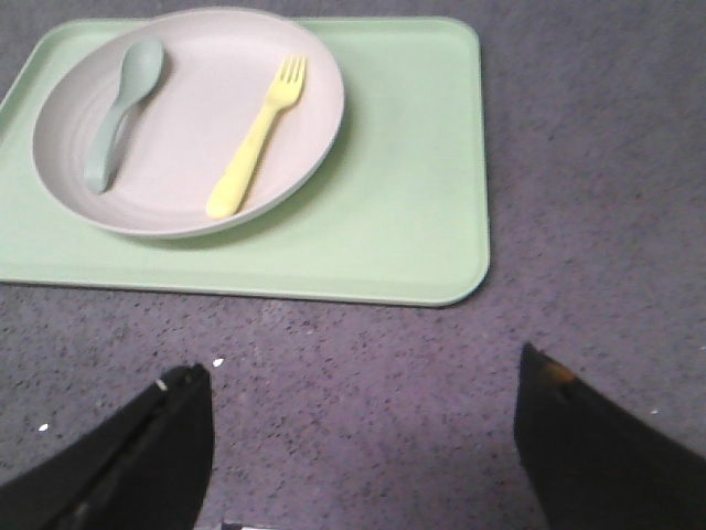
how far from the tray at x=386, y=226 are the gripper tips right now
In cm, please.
~24.5 cm
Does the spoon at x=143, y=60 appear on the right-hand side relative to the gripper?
No
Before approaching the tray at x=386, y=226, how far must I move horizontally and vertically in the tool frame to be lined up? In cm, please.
Right 1.9 cm and down 3.8 cm
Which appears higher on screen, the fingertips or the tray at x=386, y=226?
The tray at x=386, y=226
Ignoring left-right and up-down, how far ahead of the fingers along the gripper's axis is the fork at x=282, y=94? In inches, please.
~13.3 in
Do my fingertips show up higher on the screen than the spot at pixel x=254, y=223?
No
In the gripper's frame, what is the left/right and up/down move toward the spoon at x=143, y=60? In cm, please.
Left 17.0 cm and up 6.1 cm
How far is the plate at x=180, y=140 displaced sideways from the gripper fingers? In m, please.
Left 0.133 m
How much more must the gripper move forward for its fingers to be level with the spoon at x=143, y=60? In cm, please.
~36.4 cm
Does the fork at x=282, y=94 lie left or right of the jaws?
Left
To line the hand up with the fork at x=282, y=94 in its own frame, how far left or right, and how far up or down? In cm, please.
Left 5.7 cm and up 3.7 cm
